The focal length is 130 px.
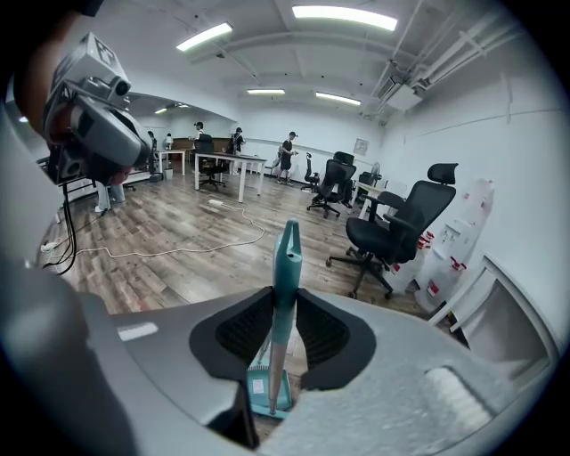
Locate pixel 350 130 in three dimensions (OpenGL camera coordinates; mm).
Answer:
(2249, 3256, -3768)

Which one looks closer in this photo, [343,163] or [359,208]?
[343,163]

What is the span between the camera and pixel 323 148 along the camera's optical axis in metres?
4.301

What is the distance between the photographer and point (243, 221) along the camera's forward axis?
5.517ft

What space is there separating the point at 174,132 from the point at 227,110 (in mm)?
4348

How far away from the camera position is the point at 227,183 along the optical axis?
10.651ft

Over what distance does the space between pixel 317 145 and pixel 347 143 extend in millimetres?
1066

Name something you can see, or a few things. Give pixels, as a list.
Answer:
- dustpan [264, 394]

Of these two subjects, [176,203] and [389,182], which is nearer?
[176,203]

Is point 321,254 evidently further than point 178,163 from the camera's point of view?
No

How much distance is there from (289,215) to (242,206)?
0.767 metres

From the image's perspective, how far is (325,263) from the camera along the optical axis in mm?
1261

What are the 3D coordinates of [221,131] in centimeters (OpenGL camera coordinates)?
(-277.4, 413.5, -487.1)

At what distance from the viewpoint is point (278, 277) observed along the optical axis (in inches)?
4.06

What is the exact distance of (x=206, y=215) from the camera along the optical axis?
1607 millimetres

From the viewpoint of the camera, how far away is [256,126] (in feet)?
15.075

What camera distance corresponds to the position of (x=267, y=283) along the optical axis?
0.936 m

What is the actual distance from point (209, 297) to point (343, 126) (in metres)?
5.507
